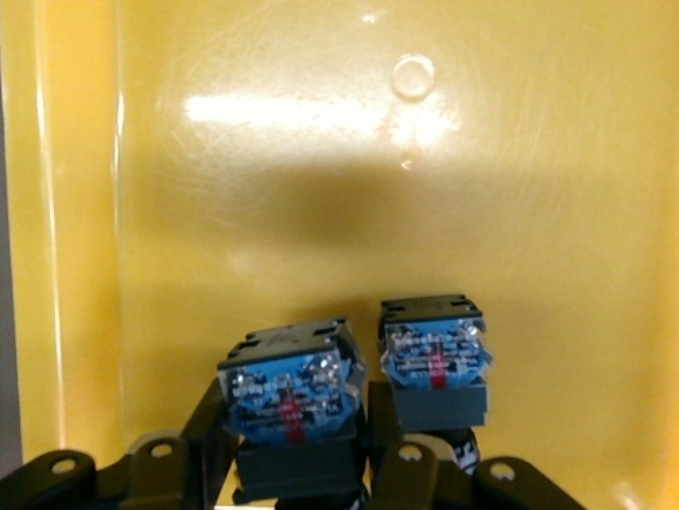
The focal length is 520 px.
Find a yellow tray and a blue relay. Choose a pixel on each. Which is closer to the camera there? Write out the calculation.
Yellow tray: pixel (295, 108), depth ≈ 18.9 cm
Blue relay: pixel (291, 381), depth ≈ 13.7 cm
Depths: 13.7 < 18.9
Closer: blue relay
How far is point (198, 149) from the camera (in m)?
0.191
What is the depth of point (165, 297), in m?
0.198
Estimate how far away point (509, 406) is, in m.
0.204
